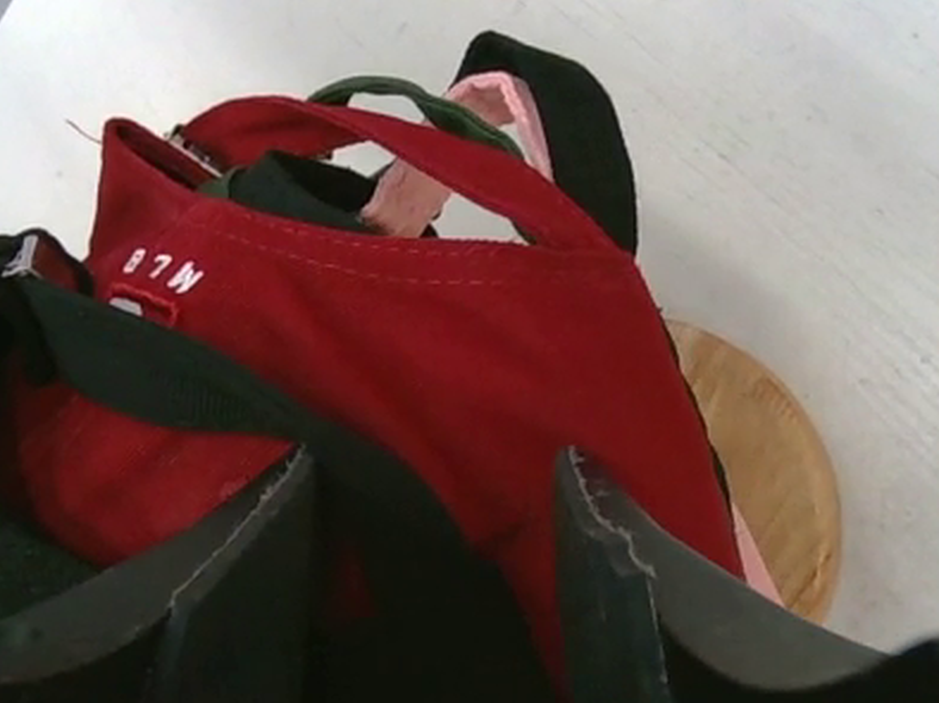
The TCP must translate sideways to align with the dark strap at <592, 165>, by 2.8 centimeters right.
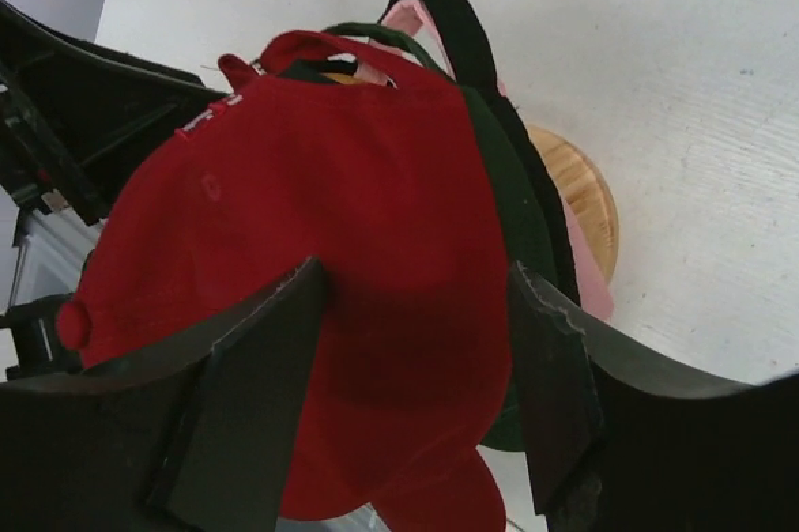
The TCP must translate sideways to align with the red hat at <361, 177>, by 1.6 centimeters left.
